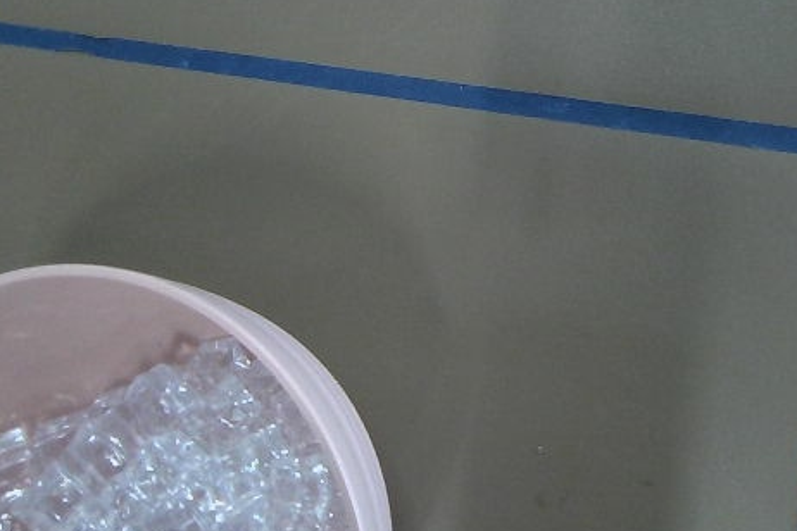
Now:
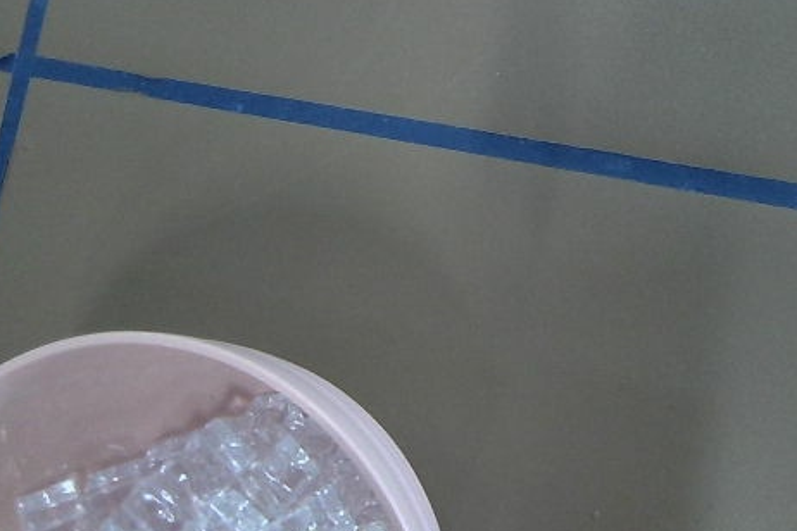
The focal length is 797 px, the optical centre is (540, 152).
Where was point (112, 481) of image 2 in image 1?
[62, 429]
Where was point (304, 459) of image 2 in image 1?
[248, 399]
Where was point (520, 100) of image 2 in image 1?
[459, 47]
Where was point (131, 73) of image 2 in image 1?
[79, 33]
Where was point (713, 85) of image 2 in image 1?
[646, 26]
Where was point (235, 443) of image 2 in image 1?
[181, 388]
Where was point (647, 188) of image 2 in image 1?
[584, 129]
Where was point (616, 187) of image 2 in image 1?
[554, 128]
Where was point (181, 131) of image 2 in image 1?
[129, 89]
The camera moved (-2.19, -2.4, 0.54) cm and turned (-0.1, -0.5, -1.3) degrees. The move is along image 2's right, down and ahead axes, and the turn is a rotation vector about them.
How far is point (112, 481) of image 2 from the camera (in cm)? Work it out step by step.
Match in image 1: (62, 429)
Lens distortion: small
Corrected for the turn = (62, 429) rotated by (0.1, 0.5, 1.3) degrees = (66, 415)
Shift in y = 415 − 481 = -66 px
Pixels from centre = 415 − 152 = 263 px
Depth = (focal length × move down − pixels from centre × move ahead) ÷ shift = (797 × (-2.4) − 263 × 0.54) ÷ (-66) = (-1912.8 − 142.02) ÷ (-66) = -2054.82 ÷ (-66) = 31.1 cm
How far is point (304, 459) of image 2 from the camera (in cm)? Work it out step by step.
Match in image 1: (248, 399)
Lens distortion: small
Corrected for the turn = (248, 399) rotated by (0.1, 0.5, 1.3) degrees = (251, 390)
Shift in y = 390 − 459 = -69 px
Pixels from centre = 390 − 152 = 238 px
Depth = (focal length × move down − pixels from centre × move ahead) ÷ shift = (797 × (-2.4) − 238 × 0.54) ÷ (-69) = (-1912.8 − 128.52) ÷ (-69) = -2041.32 ÷ (-69) = 29.6 cm
